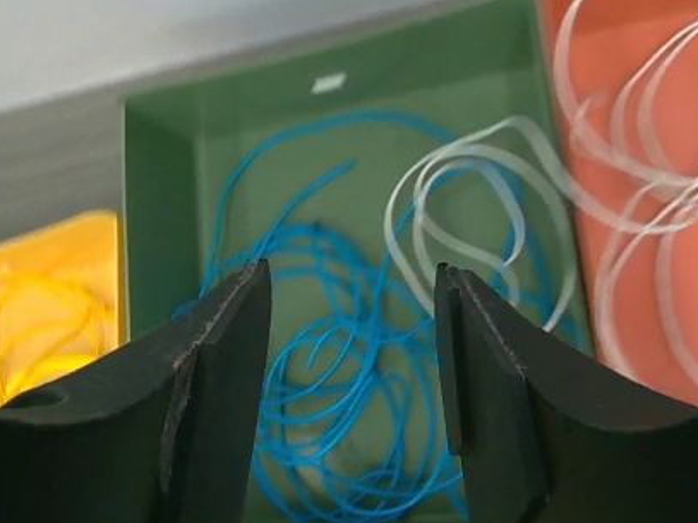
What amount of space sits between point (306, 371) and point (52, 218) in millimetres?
179

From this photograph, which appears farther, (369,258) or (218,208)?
(218,208)

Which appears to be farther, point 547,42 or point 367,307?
point 367,307

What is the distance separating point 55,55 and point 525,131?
241mm

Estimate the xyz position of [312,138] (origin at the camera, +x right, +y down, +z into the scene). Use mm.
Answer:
(-18, -61, 327)

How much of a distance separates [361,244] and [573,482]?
254 mm

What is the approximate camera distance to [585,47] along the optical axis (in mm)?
285

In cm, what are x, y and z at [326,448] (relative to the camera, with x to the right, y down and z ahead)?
(-0.9, 7.9, 29.4)

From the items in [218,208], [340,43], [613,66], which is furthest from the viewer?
[218,208]

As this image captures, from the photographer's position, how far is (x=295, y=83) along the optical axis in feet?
0.951

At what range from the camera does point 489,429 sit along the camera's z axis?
3.83 inches

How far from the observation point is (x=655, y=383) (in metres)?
0.263

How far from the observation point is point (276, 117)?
32.5 cm

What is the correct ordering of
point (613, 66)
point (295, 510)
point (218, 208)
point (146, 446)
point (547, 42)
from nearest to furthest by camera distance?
1. point (146, 446)
2. point (547, 42)
3. point (613, 66)
4. point (295, 510)
5. point (218, 208)

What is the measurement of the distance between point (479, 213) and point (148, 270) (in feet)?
0.485

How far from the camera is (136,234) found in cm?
29.5

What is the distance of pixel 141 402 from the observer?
0.240 ft

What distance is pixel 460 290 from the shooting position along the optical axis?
12.7cm

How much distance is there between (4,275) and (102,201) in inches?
2.41

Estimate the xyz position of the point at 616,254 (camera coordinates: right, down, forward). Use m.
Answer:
(0.109, -0.003, 0.272)

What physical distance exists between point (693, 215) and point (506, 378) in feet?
0.710

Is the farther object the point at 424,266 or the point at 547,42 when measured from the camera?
the point at 424,266

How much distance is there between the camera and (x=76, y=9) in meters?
0.300
